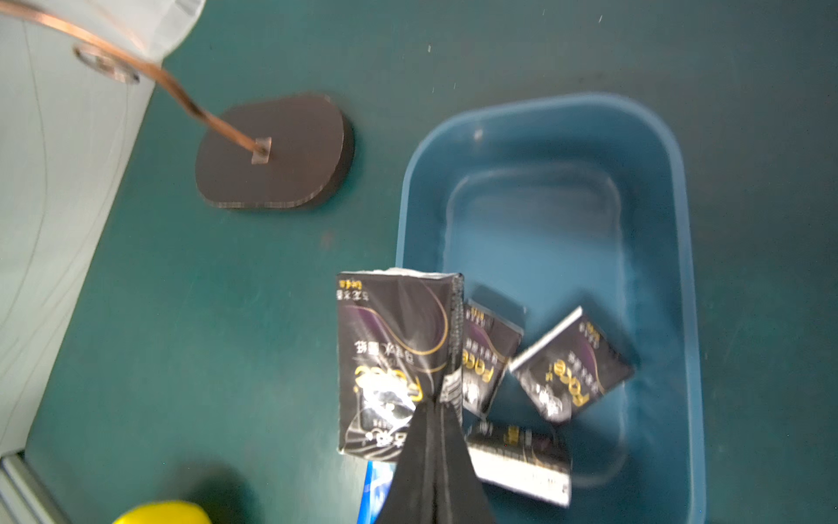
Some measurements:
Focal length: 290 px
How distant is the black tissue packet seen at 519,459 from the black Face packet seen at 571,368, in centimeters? Around 6.2cm
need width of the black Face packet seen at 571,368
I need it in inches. Around 2.4in
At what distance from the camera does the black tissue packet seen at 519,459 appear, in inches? Around 6.9in
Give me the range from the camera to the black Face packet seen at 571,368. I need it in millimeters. Around 191mm
